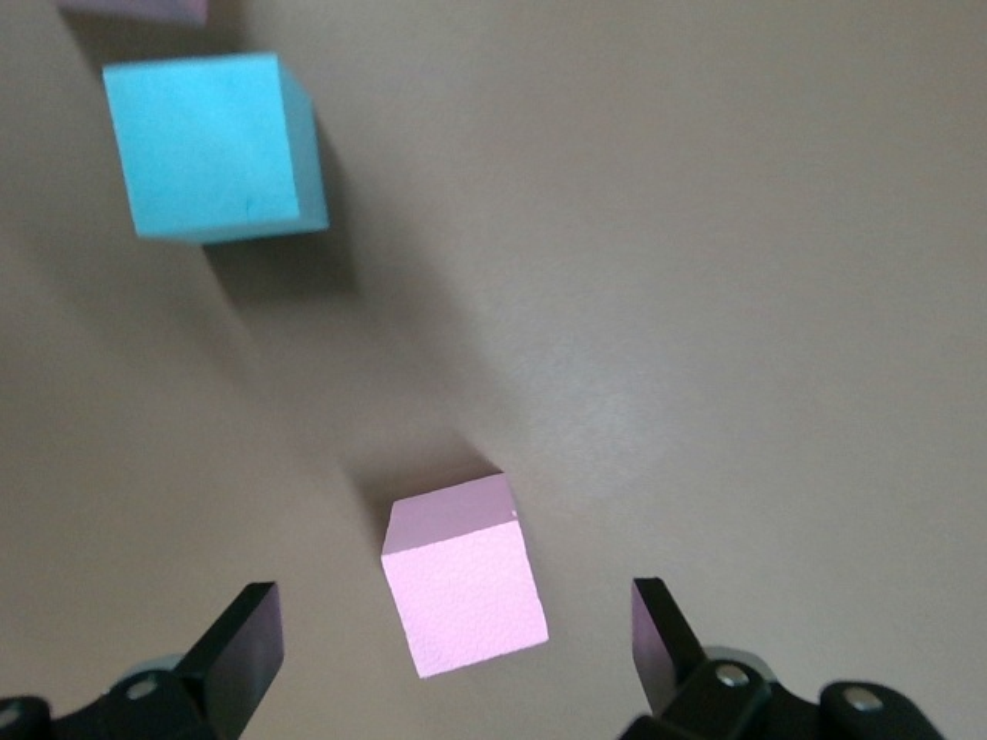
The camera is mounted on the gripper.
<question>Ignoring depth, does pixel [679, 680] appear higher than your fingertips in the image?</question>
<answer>no</answer>
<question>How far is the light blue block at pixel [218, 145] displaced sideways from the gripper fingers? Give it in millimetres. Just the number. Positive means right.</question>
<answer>-92</answer>
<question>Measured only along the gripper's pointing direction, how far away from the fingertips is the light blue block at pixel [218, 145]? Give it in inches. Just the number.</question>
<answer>2.9</answer>
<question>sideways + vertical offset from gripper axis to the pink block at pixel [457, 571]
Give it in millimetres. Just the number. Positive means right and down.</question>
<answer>-5, 33</answer>
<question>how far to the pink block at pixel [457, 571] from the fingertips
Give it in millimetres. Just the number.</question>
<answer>89</answer>
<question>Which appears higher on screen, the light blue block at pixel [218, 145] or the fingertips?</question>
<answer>the light blue block at pixel [218, 145]</answer>
